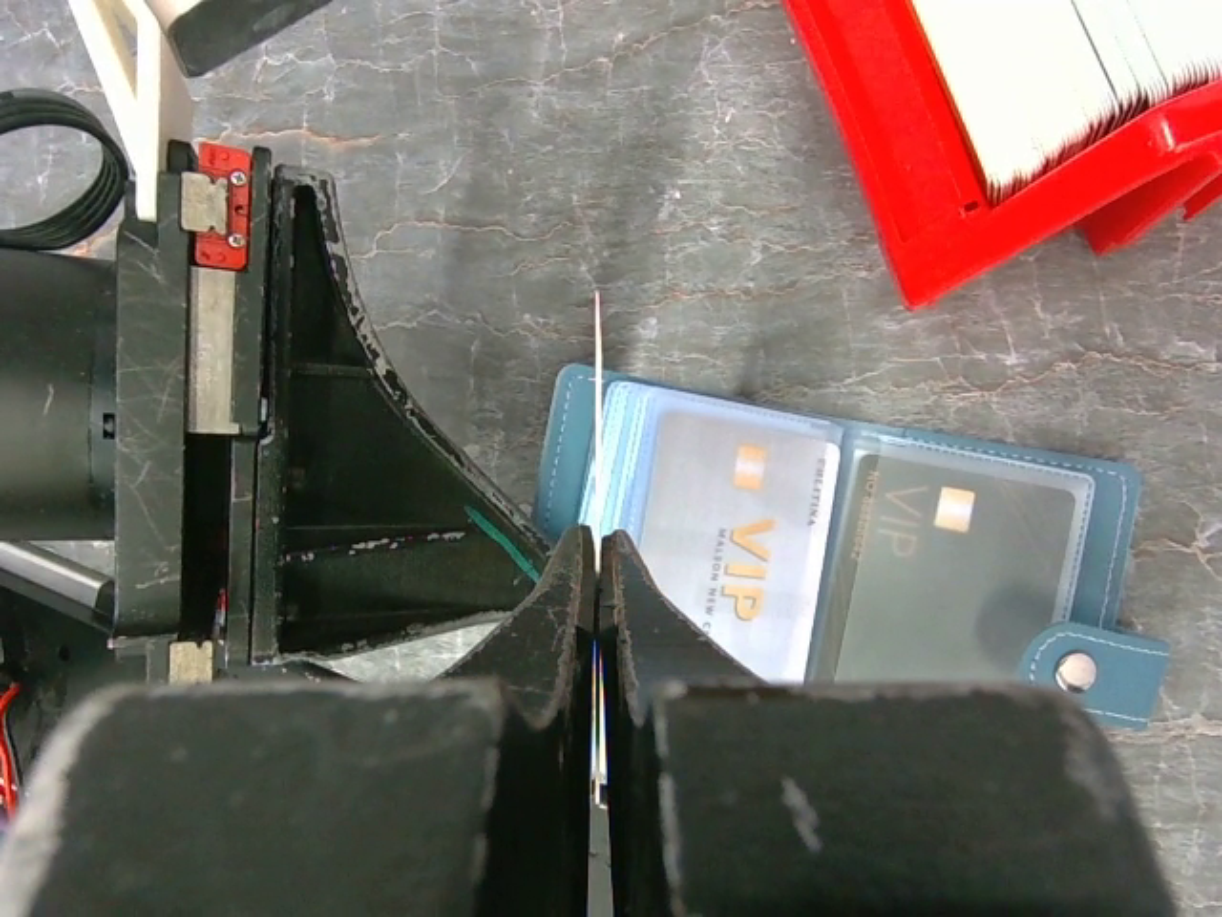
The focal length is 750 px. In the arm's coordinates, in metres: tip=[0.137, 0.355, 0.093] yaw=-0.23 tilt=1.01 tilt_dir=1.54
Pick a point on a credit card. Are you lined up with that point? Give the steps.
Credit card: at (736, 520)
Spot straight below the gripper: (665, 543)
Gap right in the image ≈ 0.020 m
Gap up in the image ≈ 0.006 m
Image right, in the arm's axes = (cos(yaw), sin(yaw)) = (cos(-0.23), sin(-0.23)) = (0.974, -0.228)
Image up, in the arm's axes = (-sin(yaw), cos(yaw)) = (0.228, 0.974)
Move = gap right × image right + gap up × image up = 0.020 × (0.974, -0.228) + 0.006 × (0.228, 0.974) = (0.021, 0.001) m
New position = tip + move = (0.137, 0.355) + (0.021, 0.001) = (0.158, 0.356) m
Length of the move = √(0.021² + 0.001²) = 0.021 m
Lined up (within 0.02 m)? 0.021 ≥ 0.02, so no
